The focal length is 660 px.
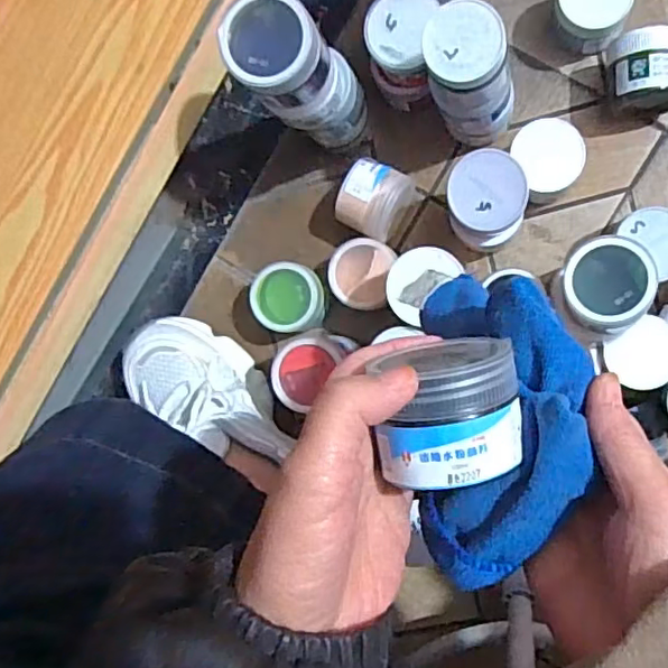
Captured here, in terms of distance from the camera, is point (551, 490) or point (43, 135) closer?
point (551, 490)

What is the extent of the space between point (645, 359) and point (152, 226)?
0.433 metres

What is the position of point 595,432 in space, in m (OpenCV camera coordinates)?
(0.104, 0.039, 0.253)

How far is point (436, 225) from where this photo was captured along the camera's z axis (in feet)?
1.934

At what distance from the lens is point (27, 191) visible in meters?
0.553

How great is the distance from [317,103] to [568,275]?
21.5cm

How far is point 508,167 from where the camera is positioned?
0.477 meters

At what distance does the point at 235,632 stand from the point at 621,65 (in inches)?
19.28

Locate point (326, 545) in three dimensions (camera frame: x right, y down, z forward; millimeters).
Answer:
(-2, 71, 224)

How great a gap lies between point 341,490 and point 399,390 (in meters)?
0.040

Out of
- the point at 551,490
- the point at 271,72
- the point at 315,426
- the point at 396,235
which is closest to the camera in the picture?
the point at 315,426

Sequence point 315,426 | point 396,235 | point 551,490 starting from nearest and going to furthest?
point 315,426, point 551,490, point 396,235

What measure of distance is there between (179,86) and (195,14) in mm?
54

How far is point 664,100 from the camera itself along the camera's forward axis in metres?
0.506

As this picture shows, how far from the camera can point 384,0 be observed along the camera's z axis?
504mm

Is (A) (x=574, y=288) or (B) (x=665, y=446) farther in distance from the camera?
(B) (x=665, y=446)

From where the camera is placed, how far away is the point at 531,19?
1.839 ft

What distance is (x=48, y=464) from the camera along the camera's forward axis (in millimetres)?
443

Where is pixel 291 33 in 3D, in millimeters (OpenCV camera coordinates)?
(-24, -184, 412)

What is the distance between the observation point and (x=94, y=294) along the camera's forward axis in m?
0.563

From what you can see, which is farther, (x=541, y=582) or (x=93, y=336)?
(x=93, y=336)

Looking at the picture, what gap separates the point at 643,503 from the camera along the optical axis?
0.229 meters

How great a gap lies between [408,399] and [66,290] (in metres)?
0.405
